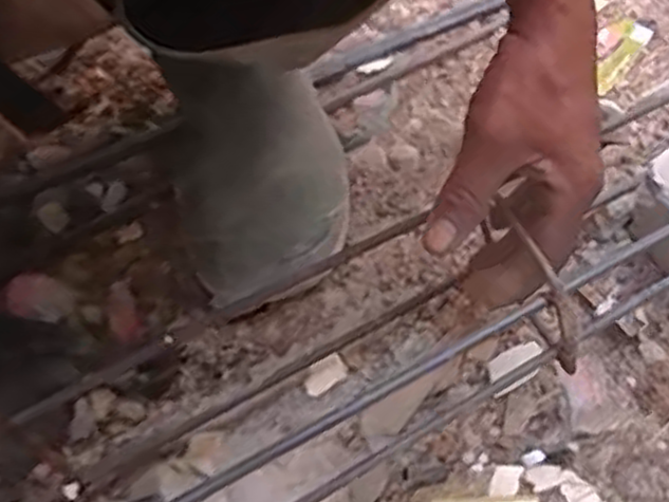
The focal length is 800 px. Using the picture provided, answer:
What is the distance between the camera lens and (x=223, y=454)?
1.512 feet

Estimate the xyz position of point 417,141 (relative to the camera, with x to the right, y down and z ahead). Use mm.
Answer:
(63, -81, 590)

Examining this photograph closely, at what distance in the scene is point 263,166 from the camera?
526 mm

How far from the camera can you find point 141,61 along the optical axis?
2.254 ft

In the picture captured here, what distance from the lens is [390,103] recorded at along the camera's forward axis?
0.618 meters

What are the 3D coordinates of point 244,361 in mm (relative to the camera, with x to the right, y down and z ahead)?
(-47, 66, 524)

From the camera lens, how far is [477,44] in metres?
0.636

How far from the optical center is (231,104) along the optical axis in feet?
1.766

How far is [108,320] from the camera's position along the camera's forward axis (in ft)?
1.809

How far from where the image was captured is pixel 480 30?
647 mm

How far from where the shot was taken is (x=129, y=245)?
0.591 metres

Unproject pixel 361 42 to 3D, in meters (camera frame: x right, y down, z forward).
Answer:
(0.026, -0.170, 0.664)

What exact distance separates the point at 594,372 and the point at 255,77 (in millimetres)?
281
